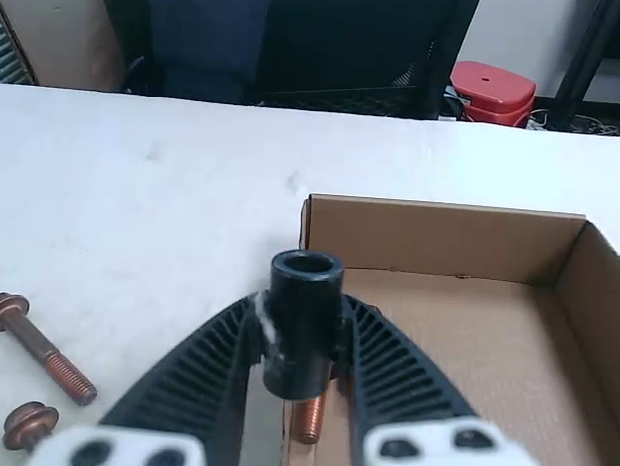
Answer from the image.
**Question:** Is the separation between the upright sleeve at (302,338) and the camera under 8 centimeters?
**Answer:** no

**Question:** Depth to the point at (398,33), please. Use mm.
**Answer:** It's 719 millimeters away.

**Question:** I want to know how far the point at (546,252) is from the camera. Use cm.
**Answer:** 26.9 centimeters, roughly.

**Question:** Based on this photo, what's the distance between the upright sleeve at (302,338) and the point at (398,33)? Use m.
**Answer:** My estimate is 0.704 meters.

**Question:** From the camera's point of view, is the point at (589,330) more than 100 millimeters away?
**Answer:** yes

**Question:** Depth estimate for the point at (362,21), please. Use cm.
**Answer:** 68.9 centimeters, roughly.

